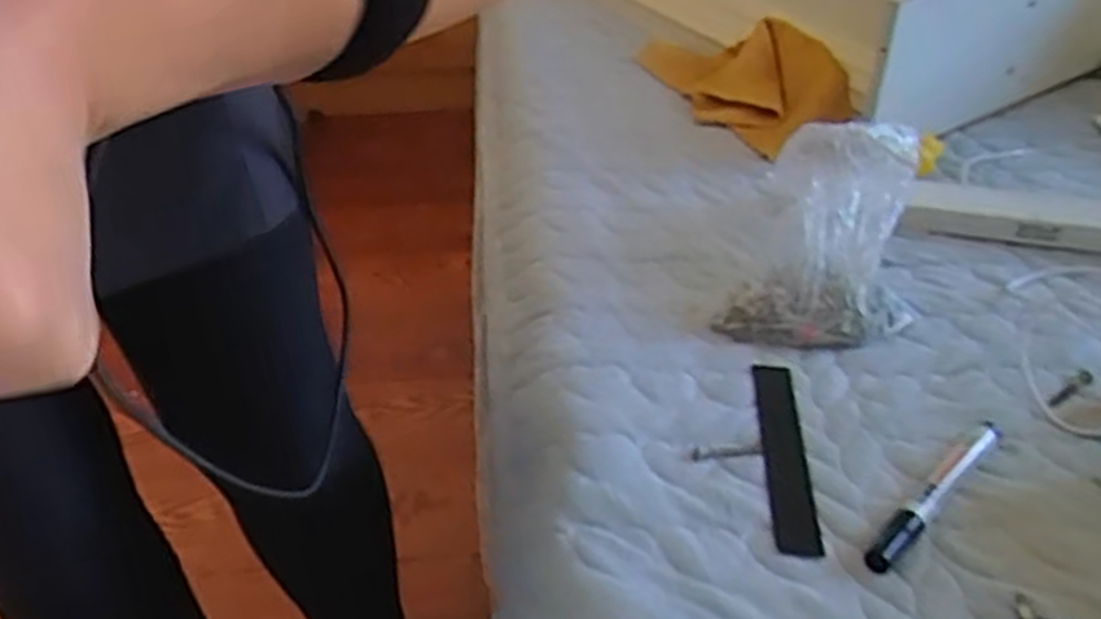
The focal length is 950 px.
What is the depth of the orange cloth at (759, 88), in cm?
90.2
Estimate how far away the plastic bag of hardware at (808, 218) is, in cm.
65.6
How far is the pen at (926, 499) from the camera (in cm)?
49.4
